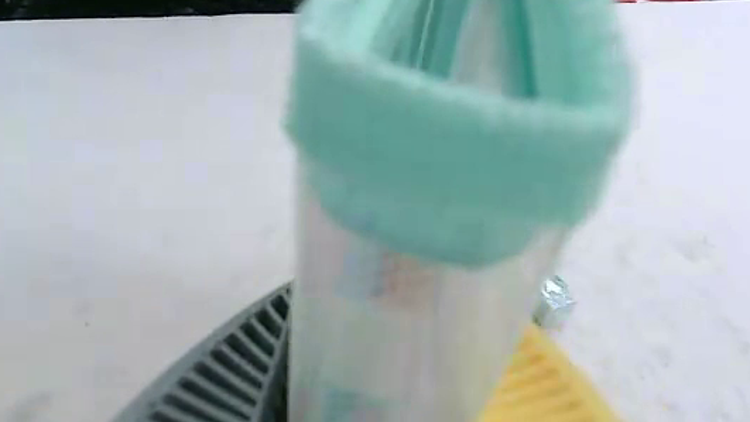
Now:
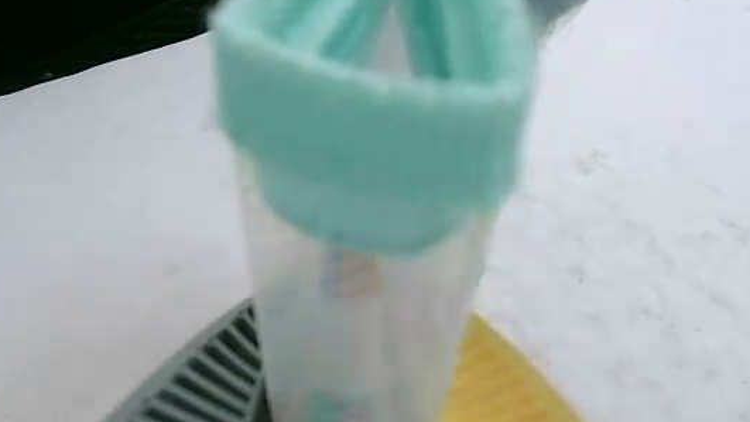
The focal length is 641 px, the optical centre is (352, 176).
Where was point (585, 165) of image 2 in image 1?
[688, 257]
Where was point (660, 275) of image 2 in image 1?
[739, 388]
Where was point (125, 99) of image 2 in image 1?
[258, 56]
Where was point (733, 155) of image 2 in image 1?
out of view
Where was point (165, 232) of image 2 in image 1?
[271, 193]
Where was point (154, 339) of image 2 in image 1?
[241, 291]
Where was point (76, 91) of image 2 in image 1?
[215, 35]
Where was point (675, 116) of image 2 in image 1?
out of view
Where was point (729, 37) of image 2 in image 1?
out of view
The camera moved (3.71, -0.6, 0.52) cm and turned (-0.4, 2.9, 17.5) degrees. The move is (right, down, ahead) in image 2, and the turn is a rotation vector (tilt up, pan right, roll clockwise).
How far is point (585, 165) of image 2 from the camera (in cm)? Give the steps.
Same point in image 1: (688, 257)
Lens distortion: small
Without the rotation = (688, 257) rotated by (0.4, -2.9, -17.5) degrees = (656, 153)
Shift in x = 656 - 585 = 71 px
Pixels from centre = 656 - 352 = 304 px
Depth = (focal length · move right - pixels from centre · move ahead) / shift = (641 · 3.71 - 304 · 0.52) / 71 = (2378.11 - 158.08) / 71 = 2220.03 / 71 = 31.3 cm
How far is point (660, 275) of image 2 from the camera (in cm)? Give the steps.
Same point in image 1: (739, 388)
Lens distortion: small
Without the rotation = (739, 388) rotated by (0.4, -2.9, -17.5) degrees = (739, 260)
Shift in x = 739 - 660 = 79 px
Pixels from centre = 739 - 352 = 387 px
Depth = (focal length · move right - pixels from centre · move ahead) / shift = (641 · 3.71 - 387 · 0.52) / 79 = (2378.11 - 201.24) / 79 = 2176.87 / 79 = 27.6 cm
